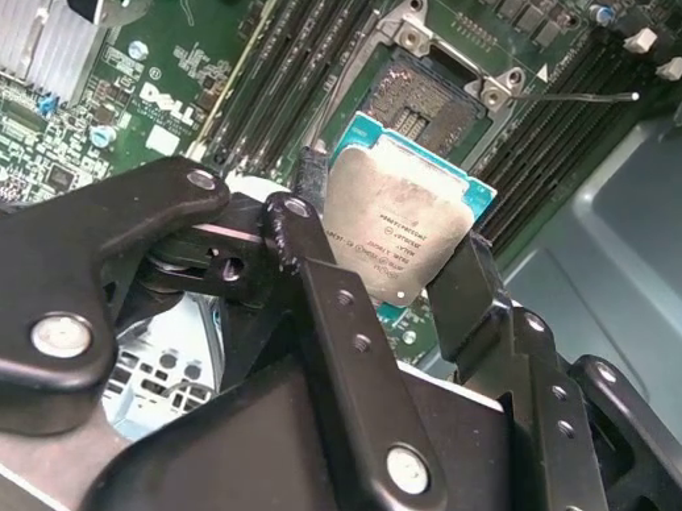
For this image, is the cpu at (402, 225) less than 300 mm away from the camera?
yes
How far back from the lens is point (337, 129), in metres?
0.250 m
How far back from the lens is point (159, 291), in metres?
0.099 m
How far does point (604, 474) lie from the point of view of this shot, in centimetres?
10.2 cm
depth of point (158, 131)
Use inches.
10.0 in
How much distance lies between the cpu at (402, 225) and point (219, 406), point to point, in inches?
3.5 in
